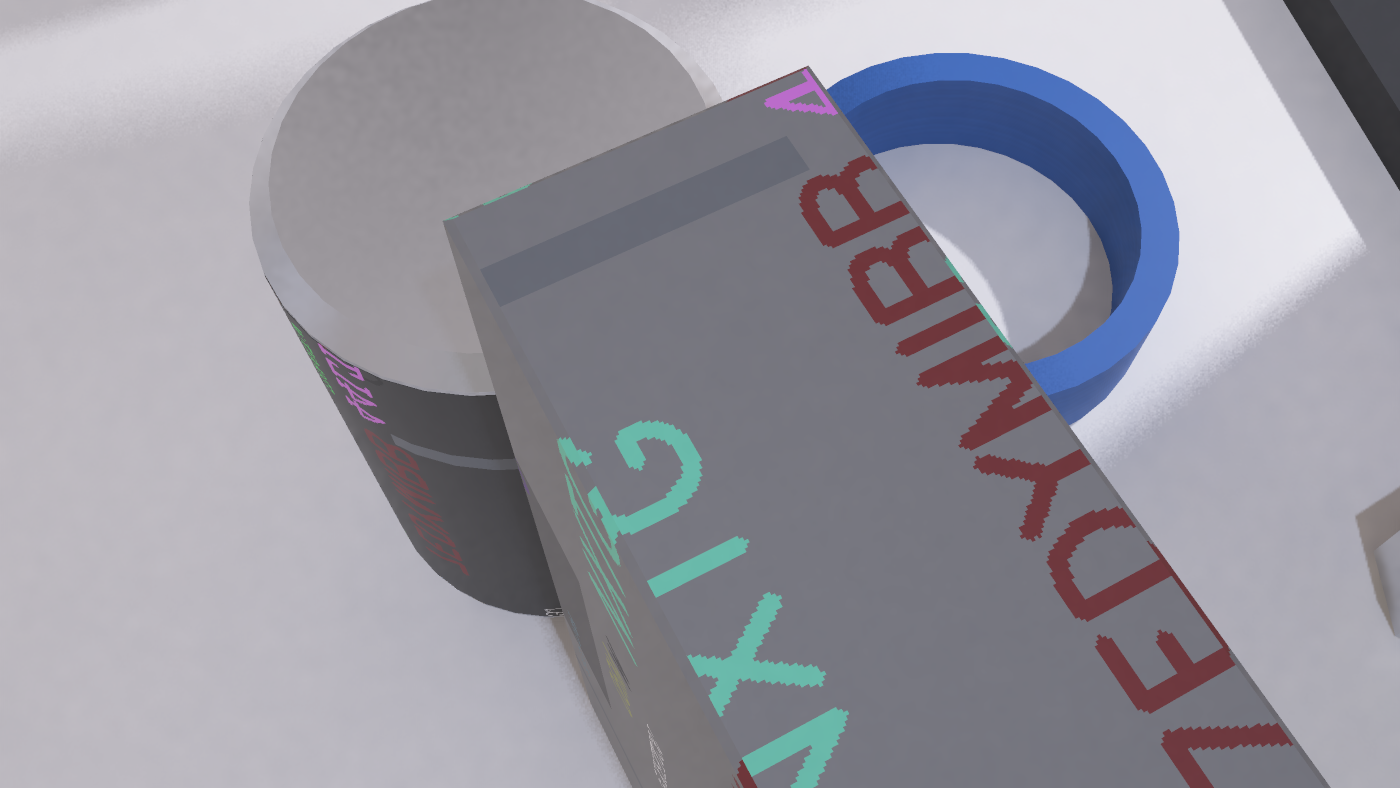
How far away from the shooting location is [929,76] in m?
0.317

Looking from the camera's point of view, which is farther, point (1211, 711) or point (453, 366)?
point (453, 366)

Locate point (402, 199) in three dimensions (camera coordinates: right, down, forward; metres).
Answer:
(-0.043, -0.028, 0.198)

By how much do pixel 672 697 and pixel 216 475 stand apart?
0.209 metres

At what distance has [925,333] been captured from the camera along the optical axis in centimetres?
11.5

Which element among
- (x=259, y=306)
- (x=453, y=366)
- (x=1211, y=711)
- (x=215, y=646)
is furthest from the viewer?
(x=259, y=306)

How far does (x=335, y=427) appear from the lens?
0.997ft

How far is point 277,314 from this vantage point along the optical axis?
317 mm

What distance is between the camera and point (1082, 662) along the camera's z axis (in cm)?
10.2

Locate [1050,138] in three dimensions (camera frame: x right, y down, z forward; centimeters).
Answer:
(8.3, -6.0, 32.2)

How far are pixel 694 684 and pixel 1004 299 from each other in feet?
0.760

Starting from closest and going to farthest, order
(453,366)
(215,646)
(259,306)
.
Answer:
(453,366) < (215,646) < (259,306)

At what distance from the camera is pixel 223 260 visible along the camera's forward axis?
324 mm

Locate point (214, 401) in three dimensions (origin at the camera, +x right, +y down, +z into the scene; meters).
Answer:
(-0.109, 0.002, 0.307)

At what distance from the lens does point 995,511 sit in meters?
0.108

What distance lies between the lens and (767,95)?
0.415ft

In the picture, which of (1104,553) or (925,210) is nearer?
(1104,553)

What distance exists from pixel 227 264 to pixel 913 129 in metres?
0.168

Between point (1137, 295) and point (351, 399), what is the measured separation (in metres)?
0.170

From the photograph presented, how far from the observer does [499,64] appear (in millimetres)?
210

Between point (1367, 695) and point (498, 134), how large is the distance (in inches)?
8.11

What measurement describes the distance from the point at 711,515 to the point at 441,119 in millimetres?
117

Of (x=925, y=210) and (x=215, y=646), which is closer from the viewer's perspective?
(x=215, y=646)
